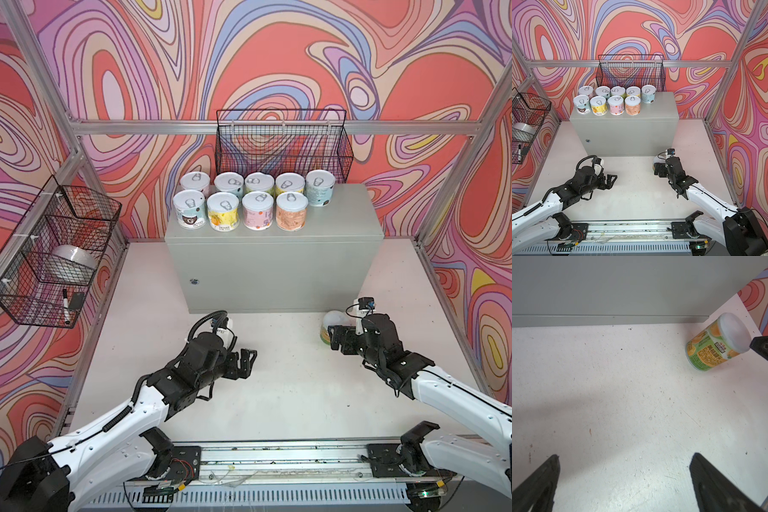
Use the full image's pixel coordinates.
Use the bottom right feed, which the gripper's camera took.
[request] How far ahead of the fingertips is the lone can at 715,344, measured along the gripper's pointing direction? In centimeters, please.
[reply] around 19.6 centimeters
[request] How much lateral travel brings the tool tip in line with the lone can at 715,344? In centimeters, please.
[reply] 16.8 centimeters to the right
